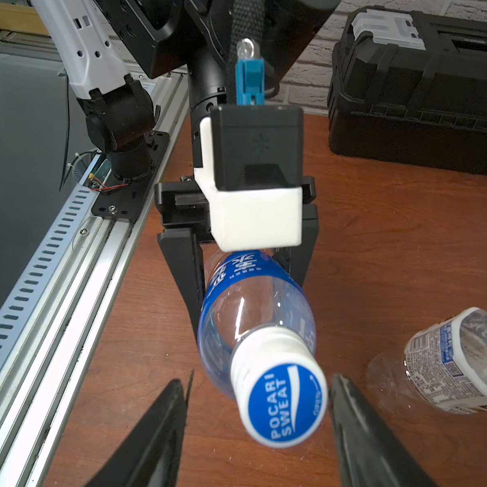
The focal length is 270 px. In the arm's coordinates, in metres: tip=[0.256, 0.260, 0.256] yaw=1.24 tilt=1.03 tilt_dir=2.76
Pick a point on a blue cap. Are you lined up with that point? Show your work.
Blue cap: pixel (283, 404)
Where the gripper would land if lowered vertically: (262, 395)
Gap right in the image ≈ 0.004 m
Gap up in the image ≈ -0.004 m
Image right, in the arm's axes = (cos(yaw), sin(yaw)) = (cos(1.24), sin(1.24)) = (0.325, 0.946)
Image up, in the arm's axes = (-sin(yaw), cos(yaw)) = (-0.946, 0.325)
Move = gap right × image right + gap up × image up = 0.004 × (0.325, 0.946) + (-0.004) × (-0.946, 0.325) = (0.005, 0.002) m
New position = tip + move = (0.256, 0.260) + (0.005, 0.002) = (0.261, 0.262) m
Distance to move = √(0.005² + 0.002²) = 0.005 m
Lined up (within 0.02 m)? 0.005 < 0.02, so yes
